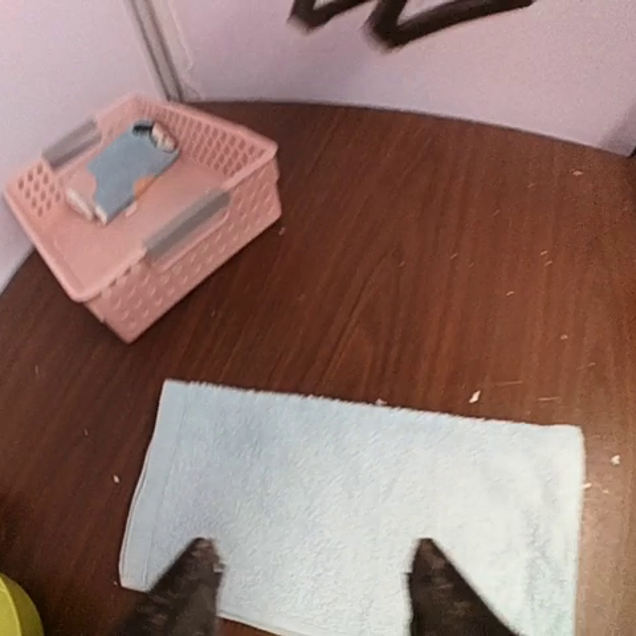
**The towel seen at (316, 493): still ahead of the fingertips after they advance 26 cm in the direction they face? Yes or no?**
No

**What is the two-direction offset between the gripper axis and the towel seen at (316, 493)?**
Right by 0.2 cm, down by 11.9 cm

